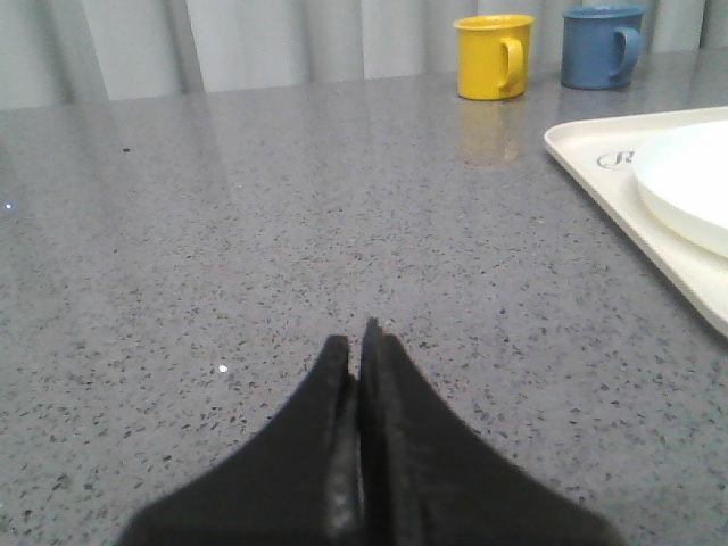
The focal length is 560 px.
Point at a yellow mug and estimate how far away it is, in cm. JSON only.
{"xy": [494, 42], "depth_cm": 52.1}
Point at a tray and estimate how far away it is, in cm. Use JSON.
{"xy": [595, 148], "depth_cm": 40.4}
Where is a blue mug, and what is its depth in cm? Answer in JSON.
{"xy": [603, 40], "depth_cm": 52.5}
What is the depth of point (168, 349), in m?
0.24
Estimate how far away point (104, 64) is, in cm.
66.7
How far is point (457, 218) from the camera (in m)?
0.33
